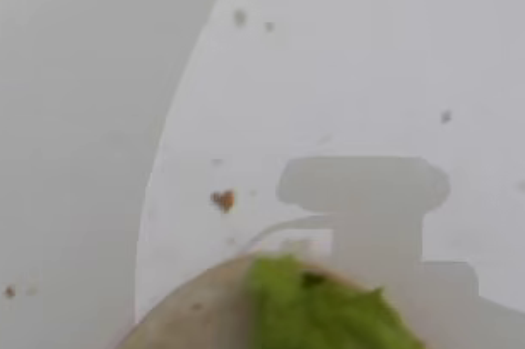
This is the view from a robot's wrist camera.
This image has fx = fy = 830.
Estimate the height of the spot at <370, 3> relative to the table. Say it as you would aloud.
Zero centimetres
